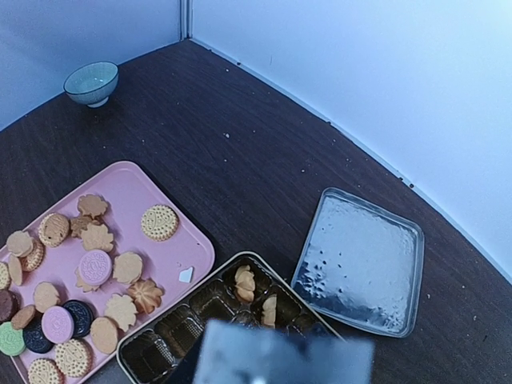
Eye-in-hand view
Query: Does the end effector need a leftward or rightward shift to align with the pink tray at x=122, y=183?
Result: Should be left.
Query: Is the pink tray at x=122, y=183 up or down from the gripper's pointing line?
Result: You'd move down.
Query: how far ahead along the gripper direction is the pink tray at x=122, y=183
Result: Roughly 27.0 centimetres.
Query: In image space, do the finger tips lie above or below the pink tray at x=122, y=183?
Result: In the 2D image, the finger tips are below the pink tray at x=122, y=183.
